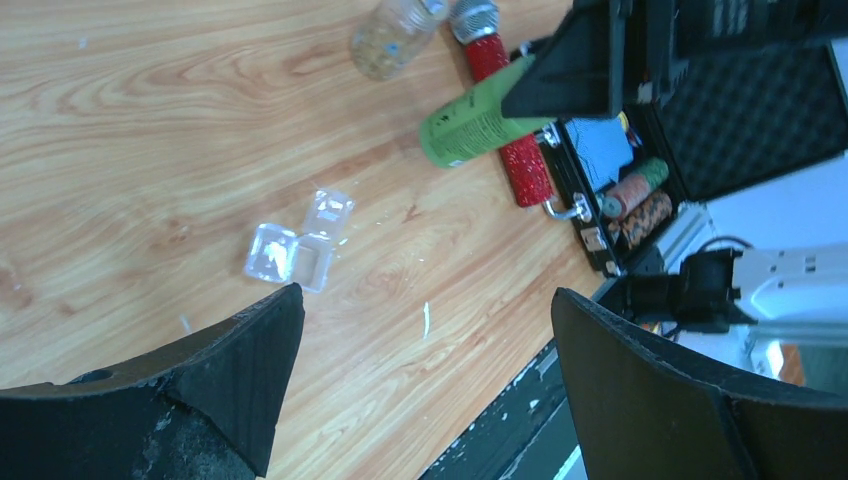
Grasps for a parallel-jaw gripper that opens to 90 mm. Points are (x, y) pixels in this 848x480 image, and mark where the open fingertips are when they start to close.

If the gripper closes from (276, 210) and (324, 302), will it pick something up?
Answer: Yes

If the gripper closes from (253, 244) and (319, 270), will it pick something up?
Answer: No

